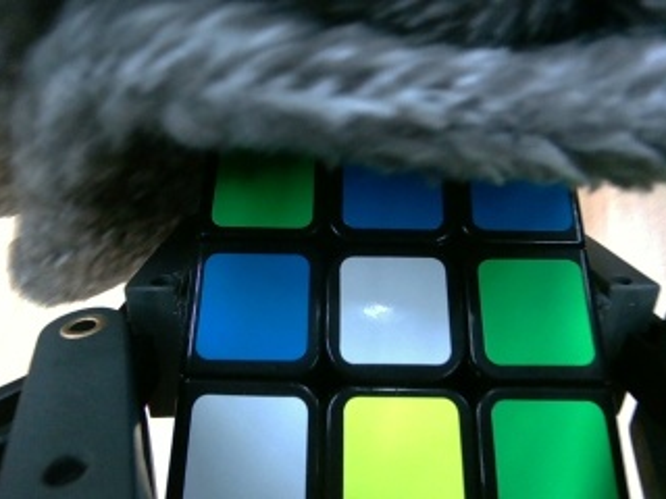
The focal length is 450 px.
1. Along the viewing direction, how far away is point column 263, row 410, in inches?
2.6 inches
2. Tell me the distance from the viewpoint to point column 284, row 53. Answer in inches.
2.3 inches
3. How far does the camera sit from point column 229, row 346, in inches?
2.7 inches
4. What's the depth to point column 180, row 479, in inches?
2.6 inches
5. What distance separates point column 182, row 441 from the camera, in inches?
2.6 inches
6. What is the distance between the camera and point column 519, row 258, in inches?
2.8 inches
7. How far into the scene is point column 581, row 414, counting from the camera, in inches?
2.6 inches
